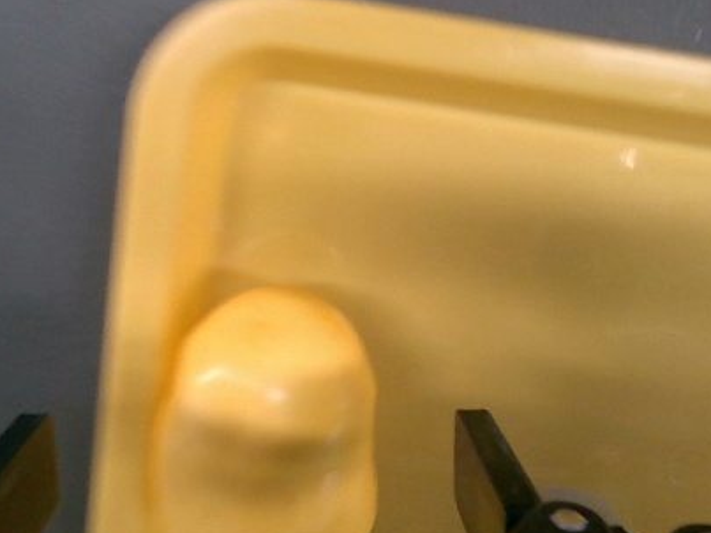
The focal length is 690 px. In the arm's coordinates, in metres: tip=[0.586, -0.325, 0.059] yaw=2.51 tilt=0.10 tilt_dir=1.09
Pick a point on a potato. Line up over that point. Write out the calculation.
Potato: at (267, 449)
Where the gripper would land: (258, 441)
Offset right in the image ~ 0.003 m
Offset up in the image ~ -0.002 m
Image right, in the arm's axes = (cos(yaw), sin(yaw)) = (cos(2.51), sin(2.51)) = (-0.807, 0.590)
Image up, in the arm's axes = (-sin(yaw), cos(yaw)) = (-0.590, -0.807)
Move = offset right * image right + offset up * image up = 0.003 * (-0.807, 0.590) + (-0.002) * (-0.590, -0.807) = (-0.001, 0.003) m
Goal = tip + move = (0.586, -0.325) + (-0.001, 0.003) = (0.585, -0.322) m
Length of the move = sqrt((-0.001)**2 + 0.003**2) = 0.003 m
Lined up before moving (within 0.02 m)? 0.003 < 0.02, so yes
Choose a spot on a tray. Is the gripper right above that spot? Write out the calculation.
Tray: at (576, 281)
Where the gripper would land: (258, 441)
Offset right in the image ~ 0.099 m
Offset up in the image ~ 0.023 m
Image right, in the arm's axes = (cos(yaw), sin(yaw)) = (cos(2.51), sin(2.51)) = (-0.807, 0.590)
Image up, in the arm's axes = (-sin(yaw), cos(yaw)) = (-0.590, -0.807)
Move = offset right * image right + offset up * image up = 0.099 * (-0.807, 0.590) + 0.023 * (-0.590, -0.807) = (-0.093, 0.040) m
Goal = tip + move = (0.586, -0.325) + (-0.093, 0.040) = (0.493, -0.285) m
Length of the move = sqrt((-0.093)**2 + 0.040**2) = 0.101 m
Lined up (within 0.02 m)? 0.101 >= 0.02, so no
